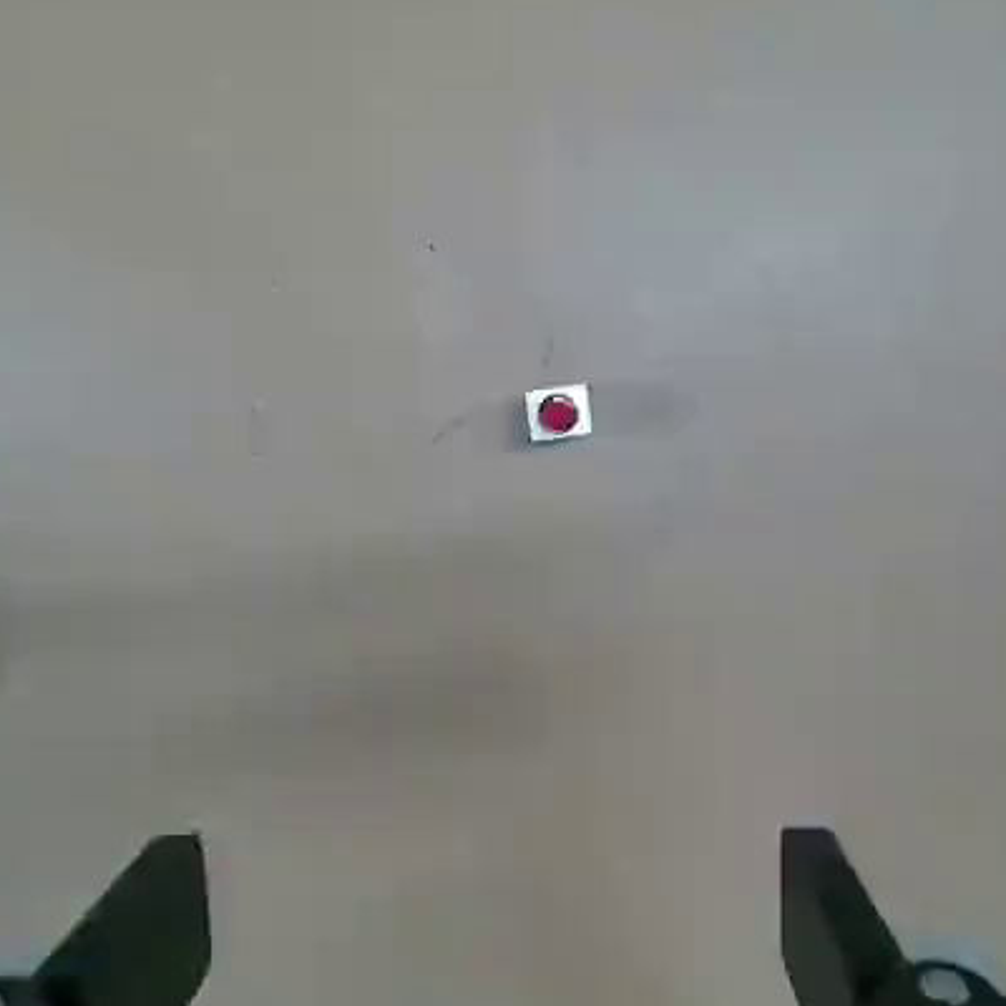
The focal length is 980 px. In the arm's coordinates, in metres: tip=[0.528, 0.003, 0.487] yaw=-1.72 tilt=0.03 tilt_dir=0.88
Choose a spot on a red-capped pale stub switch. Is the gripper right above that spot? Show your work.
Red-capped pale stub switch: at (557, 411)
Where the gripper would land: (567, 508)
Gap right in the picture ≈ -0.004 m
Gap up in the picture ≈ 0.063 m
Picture right, in the arm's axes = (cos(yaw), sin(yaw)) = (cos(-1.72), sin(-1.72)) = (-0.149, -0.989)
Picture up, in the arm's axes = (-sin(yaw), cos(yaw)) = (0.989, -0.149)
Move = gap right · picture right + gap up · picture up = -0.004 · (-0.149, -0.989) + 0.063 · (0.989, -0.149) = (0.063, -0.005) m
Goal = tip + move = (0.528, 0.003) + (0.063, -0.005) = (0.591, -0.002) m
Distance to move = √(0.063² + (-0.005)²) = 0.063 m
Lined up (within 0.02 m)? 0.063 ≥ 0.02, so no
